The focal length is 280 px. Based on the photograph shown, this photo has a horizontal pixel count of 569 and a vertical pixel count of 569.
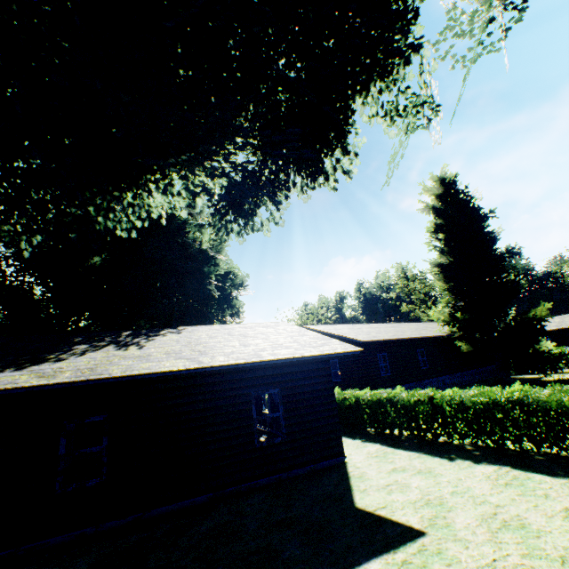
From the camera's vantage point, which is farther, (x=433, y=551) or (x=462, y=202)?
(x=462, y=202)

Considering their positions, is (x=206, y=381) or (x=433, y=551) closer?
(x=433, y=551)

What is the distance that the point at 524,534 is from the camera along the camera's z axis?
4.95m

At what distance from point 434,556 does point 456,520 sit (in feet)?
4.23

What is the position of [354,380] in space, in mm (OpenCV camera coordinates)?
(4956, 6787, 20203)

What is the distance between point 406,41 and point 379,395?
13.6 metres

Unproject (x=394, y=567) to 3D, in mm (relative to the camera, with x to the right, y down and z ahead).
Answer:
(1761, 4541, 4562)

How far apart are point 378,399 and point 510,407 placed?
4.78 meters

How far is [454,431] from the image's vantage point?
388 inches

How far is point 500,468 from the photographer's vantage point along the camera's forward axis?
765 cm

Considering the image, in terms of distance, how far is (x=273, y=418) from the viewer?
15.5m

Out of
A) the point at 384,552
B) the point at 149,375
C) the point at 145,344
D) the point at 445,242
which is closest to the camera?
the point at 384,552

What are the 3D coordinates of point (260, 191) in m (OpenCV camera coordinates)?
(-0.56, -2.14, 6.56)

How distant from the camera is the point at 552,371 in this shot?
26.4 meters

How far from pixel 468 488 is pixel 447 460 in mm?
2008

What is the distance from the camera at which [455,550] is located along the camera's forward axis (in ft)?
15.6

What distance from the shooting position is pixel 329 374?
10.5 metres

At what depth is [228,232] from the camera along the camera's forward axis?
9.80 meters

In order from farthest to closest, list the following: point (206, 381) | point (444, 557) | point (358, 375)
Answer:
point (358, 375)
point (206, 381)
point (444, 557)

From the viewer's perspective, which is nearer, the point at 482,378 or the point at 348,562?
the point at 348,562

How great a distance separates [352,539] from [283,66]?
368 inches

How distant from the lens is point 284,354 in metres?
9.06

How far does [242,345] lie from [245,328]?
353 cm
